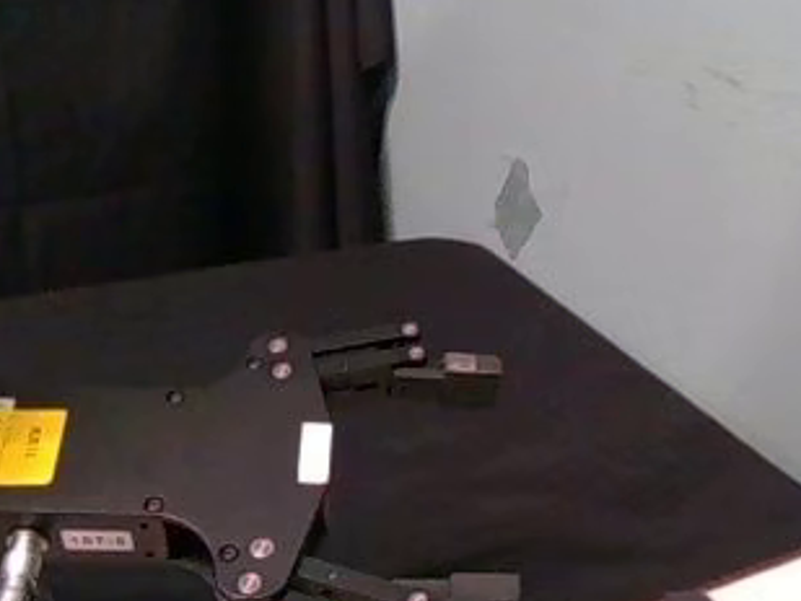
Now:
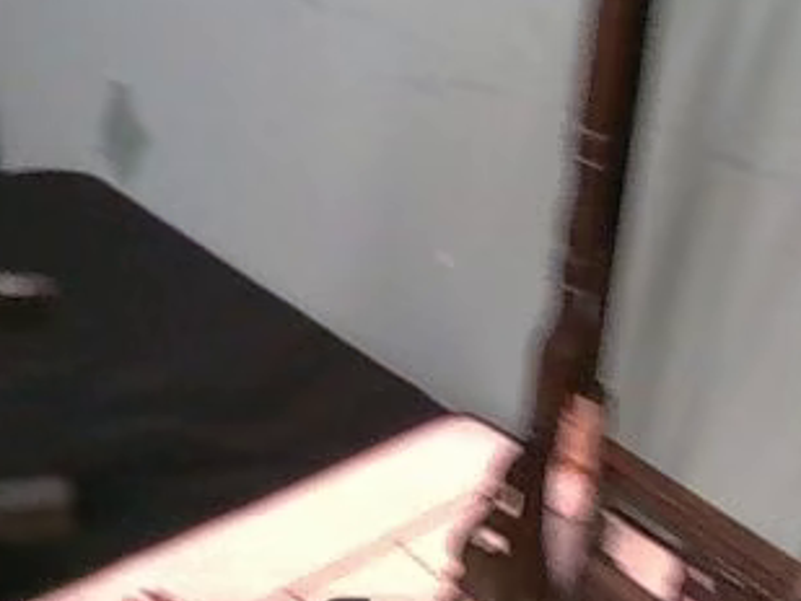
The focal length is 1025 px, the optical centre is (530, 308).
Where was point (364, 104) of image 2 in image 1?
[784, 190]
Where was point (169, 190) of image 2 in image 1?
[558, 266]
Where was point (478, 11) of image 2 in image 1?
out of view
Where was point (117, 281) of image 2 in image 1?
[509, 353]
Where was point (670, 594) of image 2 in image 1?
out of view
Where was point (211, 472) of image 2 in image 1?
[606, 565]
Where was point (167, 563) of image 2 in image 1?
out of view
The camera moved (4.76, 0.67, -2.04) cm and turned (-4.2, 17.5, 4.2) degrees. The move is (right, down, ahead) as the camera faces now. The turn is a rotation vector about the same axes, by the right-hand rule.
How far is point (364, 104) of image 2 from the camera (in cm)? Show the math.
In image 1: (784, 190)
Lens distortion: small
Without the rotation = (784, 190) rotated by (4.2, -17.5, -4.2) degrees = (455, 110)
Parallax in x = 455 - 364 = 91 px
Pixels from centre = 455 - 530 = -75 px
Depth = (focal length · move right - pixels from centre · move ahead) / parallax = (1025 · 4.76 - (-75) · (-2.04)) / 91 = (4879 - 153) / 91 = 4726 / 91 = 51.9 cm
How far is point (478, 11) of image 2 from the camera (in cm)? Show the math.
In image 1: out of view, so can't triangulate
Depth ≈ 44.6 cm
